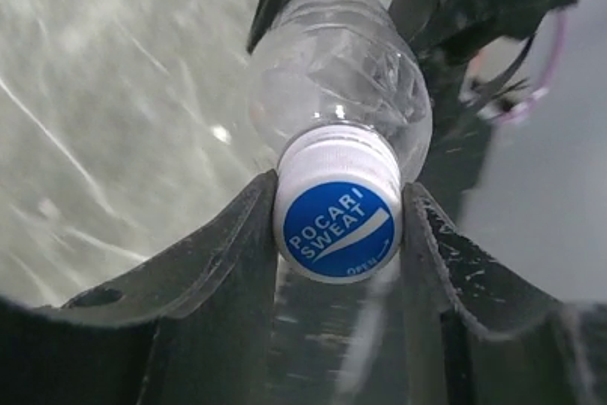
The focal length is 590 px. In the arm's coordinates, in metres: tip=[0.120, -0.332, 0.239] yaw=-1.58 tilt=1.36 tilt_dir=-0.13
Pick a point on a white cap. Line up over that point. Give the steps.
White cap: pixel (338, 185)
Going straight down, the gripper lands at: (345, 191)
Error right in the image: about -0.011 m
Error up in the image: about -0.006 m
Image right, in the arm's axes = (cos(yaw), sin(yaw)) = (cos(-1.58), sin(-1.58)) = (-0.009, -1.000)
Image up, in the arm's axes = (-sin(yaw), cos(yaw)) = (1.000, -0.009)
Move = error right * image right + error up * image up = -0.011 * (-0.009, -1.000) + (-0.006) * (1.000, -0.009) = (-0.006, 0.011) m
Target = tip + move = (0.120, -0.332) + (-0.006, 0.011) = (0.114, -0.321) m
Length of the move = sqrt((-0.006)^2 + 0.011^2) = 0.013 m
Lined up already (within 0.02 m)? 0.013 < 0.02, so yes
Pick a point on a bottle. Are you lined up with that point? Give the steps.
Bottle: pixel (338, 94)
Going straight down, the gripper lands at: (345, 191)
Error right in the image: about 0.004 m
Error up in the image: about 0.036 m
Image right, in the arm's axes = (cos(yaw), sin(yaw)) = (cos(-1.58), sin(-1.58)) = (-0.009, -1.000)
Image up, in the arm's axes = (-sin(yaw), cos(yaw)) = (1.000, -0.009)
Move = error right * image right + error up * image up = 0.004 * (-0.009, -1.000) + 0.036 * (1.000, -0.009) = (0.036, -0.004) m
Target = tip + move = (0.120, -0.332) + (0.036, -0.004) = (0.156, -0.336) m
Length of the move = sqrt(0.036^2 + (-0.004)^2) = 0.036 m
Lined up (within 0.02 m)? 0.036 >= 0.02, so no
